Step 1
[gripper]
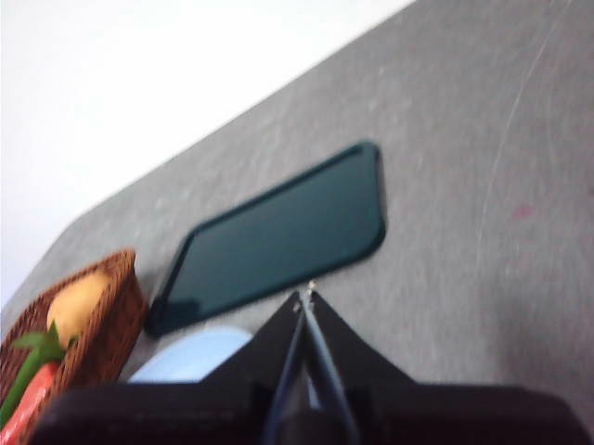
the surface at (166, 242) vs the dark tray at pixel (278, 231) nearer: dark tray at pixel (278, 231)
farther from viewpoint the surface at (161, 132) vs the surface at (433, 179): surface at (161, 132)
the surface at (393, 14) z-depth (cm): 67
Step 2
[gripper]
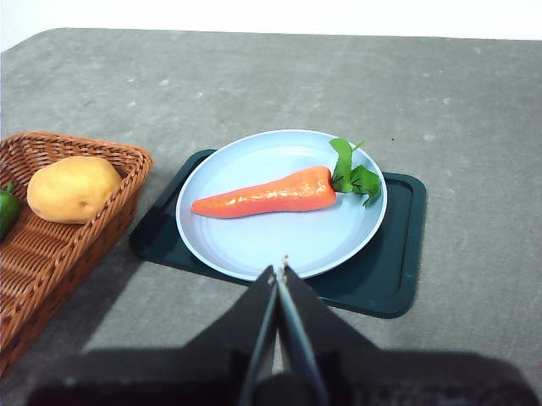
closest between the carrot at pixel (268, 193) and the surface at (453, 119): carrot at pixel (268, 193)
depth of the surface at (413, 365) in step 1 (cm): 24
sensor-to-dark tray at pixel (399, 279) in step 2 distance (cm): 32
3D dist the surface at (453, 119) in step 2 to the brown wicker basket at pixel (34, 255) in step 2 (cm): 49
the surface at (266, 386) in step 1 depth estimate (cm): 7
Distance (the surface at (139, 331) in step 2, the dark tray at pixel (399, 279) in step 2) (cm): 22
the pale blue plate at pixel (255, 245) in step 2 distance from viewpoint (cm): 35
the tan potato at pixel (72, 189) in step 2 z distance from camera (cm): 35
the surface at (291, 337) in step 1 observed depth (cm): 10
